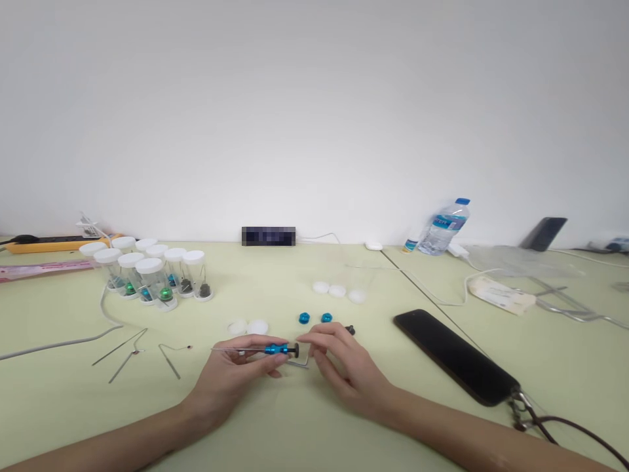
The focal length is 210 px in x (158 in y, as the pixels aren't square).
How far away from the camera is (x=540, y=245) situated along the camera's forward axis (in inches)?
32.33

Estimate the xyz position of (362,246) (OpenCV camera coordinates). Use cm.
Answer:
(15.0, 4.5, 68.6)

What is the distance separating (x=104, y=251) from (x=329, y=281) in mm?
428

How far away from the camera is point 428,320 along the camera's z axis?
40.4 cm

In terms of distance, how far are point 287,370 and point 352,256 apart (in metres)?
0.40

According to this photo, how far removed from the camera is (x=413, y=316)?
0.41m

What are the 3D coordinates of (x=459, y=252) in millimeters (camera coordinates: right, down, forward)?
(437, 65, 686)

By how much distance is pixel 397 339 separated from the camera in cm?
36.7

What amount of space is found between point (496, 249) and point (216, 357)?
914 millimetres

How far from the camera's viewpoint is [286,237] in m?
0.63

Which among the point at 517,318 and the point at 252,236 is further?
the point at 252,236

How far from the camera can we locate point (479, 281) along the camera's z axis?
1.808ft

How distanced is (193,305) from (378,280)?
1.330 feet

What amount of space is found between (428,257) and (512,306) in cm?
23.8

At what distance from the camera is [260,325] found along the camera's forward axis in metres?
0.34

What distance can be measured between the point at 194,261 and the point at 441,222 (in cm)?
66.0

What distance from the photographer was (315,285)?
462mm

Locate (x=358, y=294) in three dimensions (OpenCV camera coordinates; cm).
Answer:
(9.1, 16.6, 45.5)

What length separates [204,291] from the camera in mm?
385
